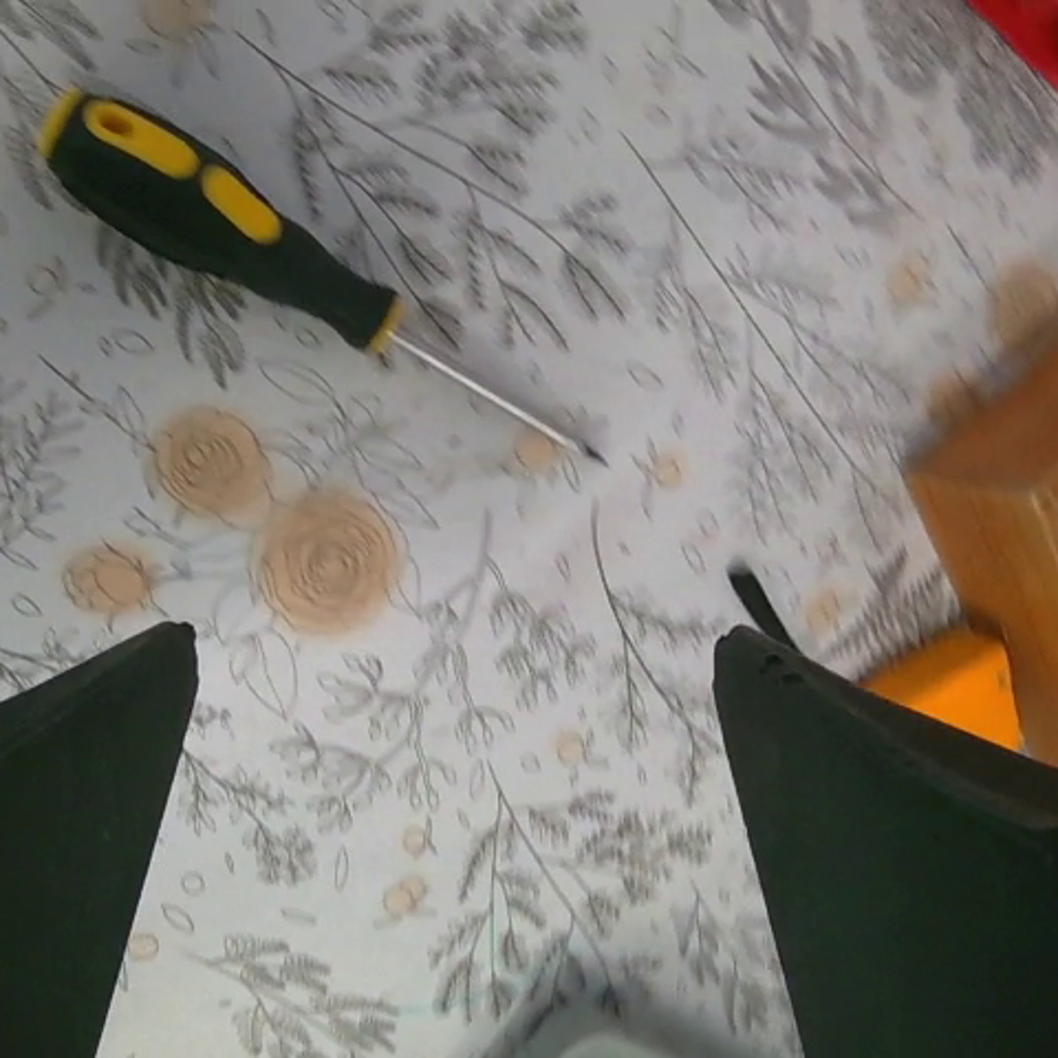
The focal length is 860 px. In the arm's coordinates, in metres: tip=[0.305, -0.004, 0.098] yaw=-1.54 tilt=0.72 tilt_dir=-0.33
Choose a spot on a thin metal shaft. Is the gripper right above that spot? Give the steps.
Thin metal shaft: pixel (415, 351)
Where the gripper would land: (359, 545)
Offset right in the image ≈ 0.016 m
Offset up in the image ≈ 0.052 m
Image right, in the arm's axes = (cos(yaw), sin(yaw)) = (cos(-1.54), sin(-1.54)) = (0.031, -1.000)
Image up, in the arm's axes = (-sin(yaw), cos(yaw)) = (1.000, 0.031)
Move = offset right · image right + offset up · image up = 0.016 · (0.031, -1.000) + 0.052 · (1.000, 0.031) = (0.052, -0.014) m
New position = tip + move = (0.305, -0.004) + (0.052, -0.014) = (0.357, -0.018) m
Length of the move = √(0.052² + (-0.014)²) = 0.054 m
Lined up (within 0.02 m)? 0.054 ≥ 0.02, so no
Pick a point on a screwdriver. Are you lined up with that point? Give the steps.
Screwdriver: pixel (131, 166)
Where the gripper would land: (359, 545)
Offset right in the image ≈ -0.050 m
Offset up in the image ≈ 0.089 m
Image right, in the arm's axes = (cos(yaw), sin(yaw)) = (cos(-1.54), sin(-1.54)) = (0.031, -1.000)
Image up, in the arm's axes = (-sin(yaw), cos(yaw)) = (1.000, 0.031)
Move = offset right · image right + offset up · image up = -0.050 · (0.031, -1.000) + 0.089 · (1.000, 0.031) = (0.087, 0.053) m
New position = tip + move = (0.305, -0.004) + (0.087, 0.053) = (0.392, 0.049) m
Length of the move = √(0.087² + 0.053²) = 0.102 m
Lined up (within 0.02 m)? 0.102 ≥ 0.02, so no
